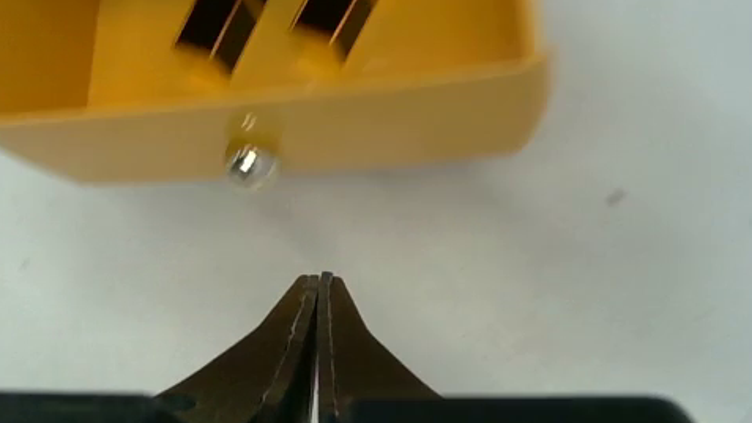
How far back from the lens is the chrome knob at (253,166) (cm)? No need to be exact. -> I'd estimate 24 cm.
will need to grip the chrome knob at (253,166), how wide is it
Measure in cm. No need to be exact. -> I'd put it at 2 cm.
